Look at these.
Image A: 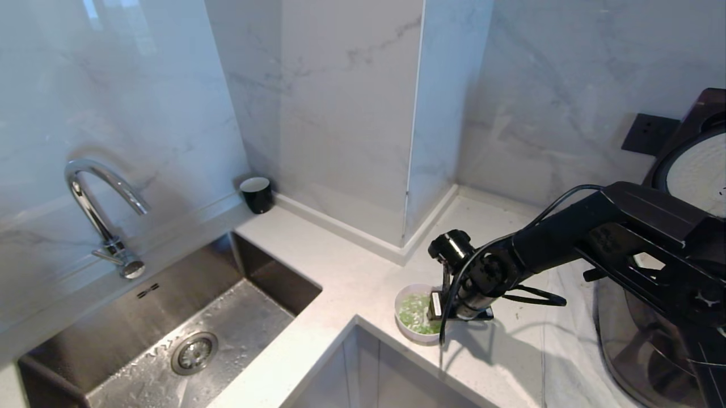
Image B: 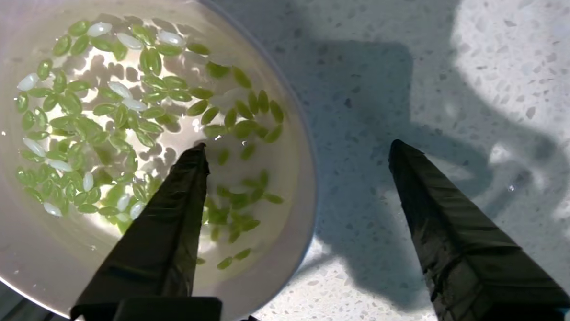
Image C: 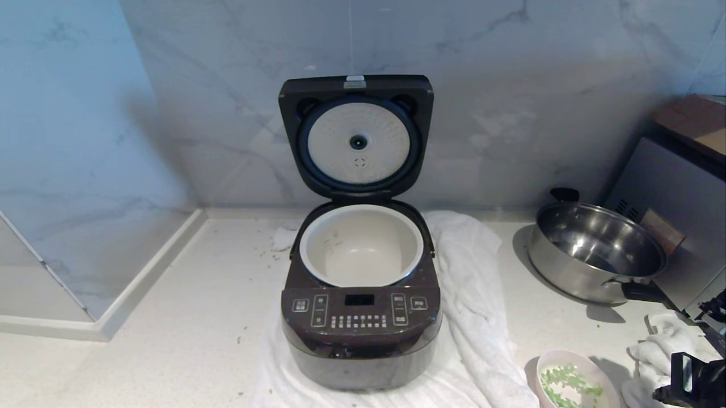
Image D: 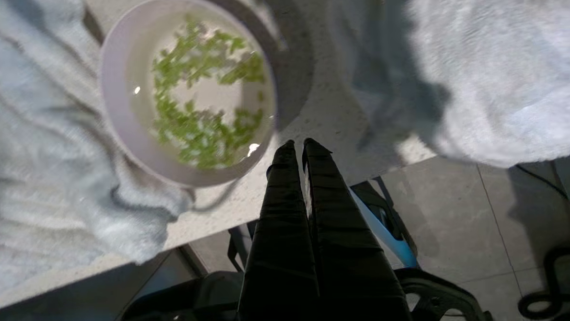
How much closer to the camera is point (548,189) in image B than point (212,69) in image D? 9.1 centimetres.
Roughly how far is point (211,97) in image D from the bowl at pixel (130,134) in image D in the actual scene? 6.5 centimetres.
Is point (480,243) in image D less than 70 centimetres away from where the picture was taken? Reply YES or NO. NO.
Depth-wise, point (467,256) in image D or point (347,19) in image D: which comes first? Point (347,19) in image D.
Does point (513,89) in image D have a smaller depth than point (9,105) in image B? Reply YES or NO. NO.
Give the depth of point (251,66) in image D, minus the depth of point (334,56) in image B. 9.3 centimetres.
